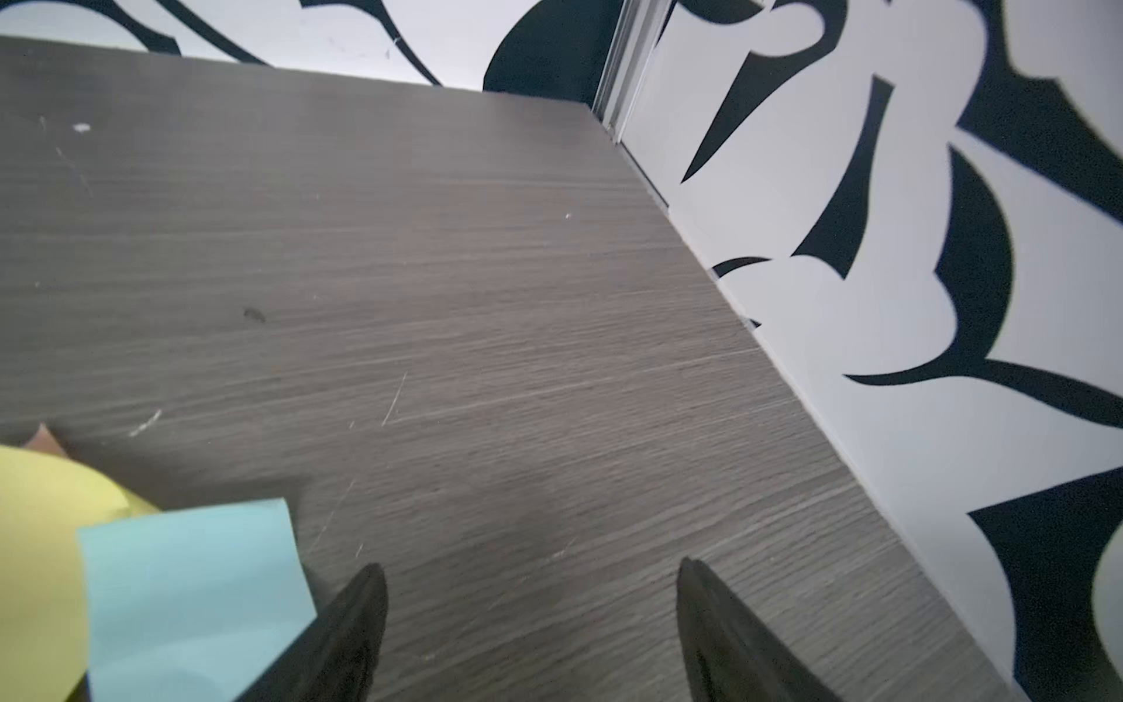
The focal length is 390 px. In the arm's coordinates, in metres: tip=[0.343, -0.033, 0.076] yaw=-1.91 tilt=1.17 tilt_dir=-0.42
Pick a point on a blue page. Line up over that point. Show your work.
Blue page: pixel (195, 595)
Where the gripper would land: (508, 626)
Offset right in the image ≈ -0.107 m
Offset up in the image ≈ 0.004 m
Image right, in the arm's axes = (cos(yaw), sin(yaw)) = (cos(-1.91), sin(-1.91)) = (-0.333, -0.943)
Image up, in the arm's axes = (-sin(yaw), cos(yaw)) = (0.943, -0.333)
Move = offset right × image right + offset up × image up = -0.107 × (-0.333, -0.943) + 0.004 × (0.943, -0.333) = (0.039, 0.100) m
New position = tip + move = (0.343, -0.033) + (0.039, 0.100) = (0.382, 0.067) m
Distance to move = √(0.039² + 0.100²) = 0.107 m
Lined up before the move (within 0.02 m)? 0.107 ≥ 0.02, so no
